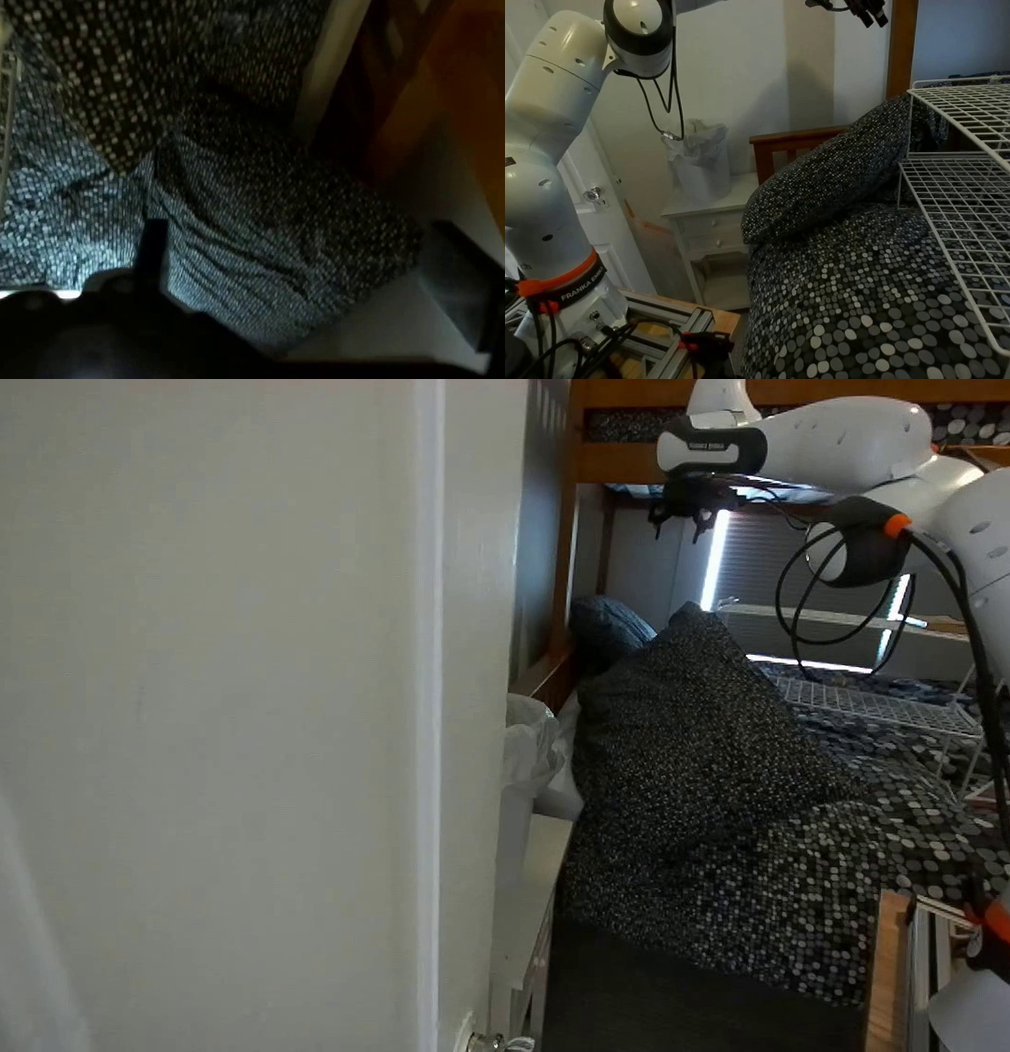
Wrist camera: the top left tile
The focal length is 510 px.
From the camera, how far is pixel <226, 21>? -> 42.8 cm
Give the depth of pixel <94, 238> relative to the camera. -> 119.2 cm
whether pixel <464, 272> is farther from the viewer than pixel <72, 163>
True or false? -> false
